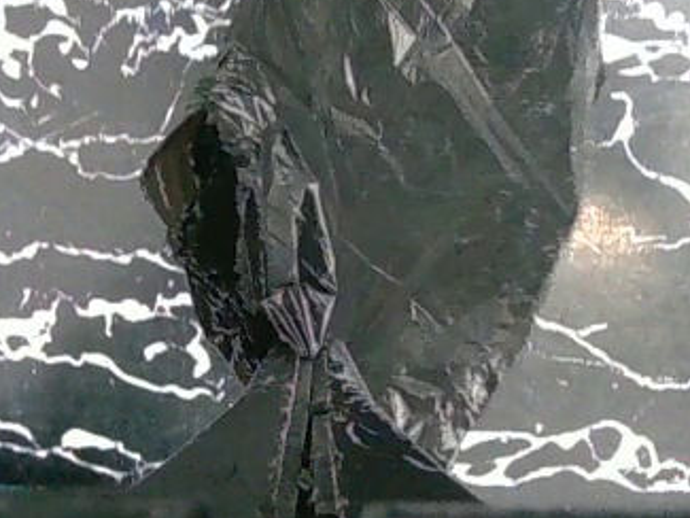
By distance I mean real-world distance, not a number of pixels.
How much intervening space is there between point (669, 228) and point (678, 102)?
4.4cm

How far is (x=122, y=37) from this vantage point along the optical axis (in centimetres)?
31.1

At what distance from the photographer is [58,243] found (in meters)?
0.348

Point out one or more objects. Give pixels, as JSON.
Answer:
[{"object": "black film", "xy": [425, 49]}]

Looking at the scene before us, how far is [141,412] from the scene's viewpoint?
0.369 metres

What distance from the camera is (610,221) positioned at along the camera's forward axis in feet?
0.965

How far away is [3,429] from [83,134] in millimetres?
157

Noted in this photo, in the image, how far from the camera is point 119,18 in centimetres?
30.9

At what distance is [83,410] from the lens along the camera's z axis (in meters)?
0.376

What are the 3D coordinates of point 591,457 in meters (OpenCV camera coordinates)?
(0.096, 0.077, 0.326)

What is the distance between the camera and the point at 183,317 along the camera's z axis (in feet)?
1.135

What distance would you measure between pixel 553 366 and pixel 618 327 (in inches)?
1.12

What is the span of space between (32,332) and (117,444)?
64 mm

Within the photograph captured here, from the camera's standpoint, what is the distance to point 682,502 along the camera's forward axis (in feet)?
1.064

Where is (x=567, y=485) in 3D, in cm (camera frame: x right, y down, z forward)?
(8.9, 9.0, 33.3)
